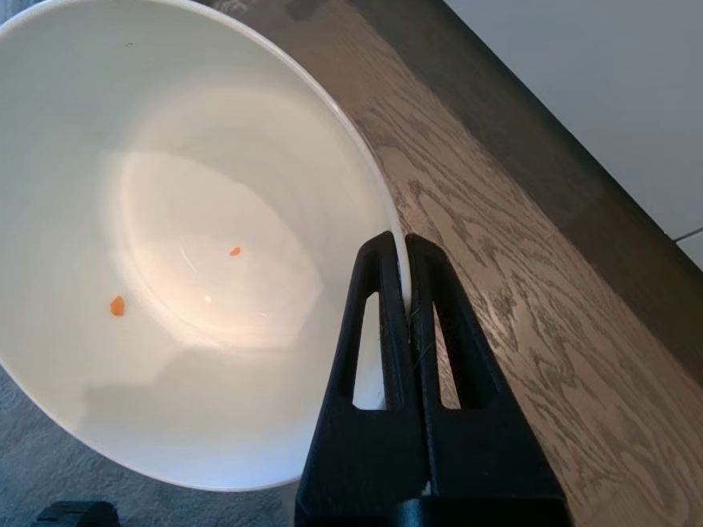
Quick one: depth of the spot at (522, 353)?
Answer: 0.677 m
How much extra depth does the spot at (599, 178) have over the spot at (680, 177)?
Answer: 0.203 m
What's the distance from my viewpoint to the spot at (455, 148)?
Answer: 0.741 m
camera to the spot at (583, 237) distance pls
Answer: 0.707 m
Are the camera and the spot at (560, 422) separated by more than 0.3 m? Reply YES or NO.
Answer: YES
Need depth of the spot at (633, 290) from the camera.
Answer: 0.692 m
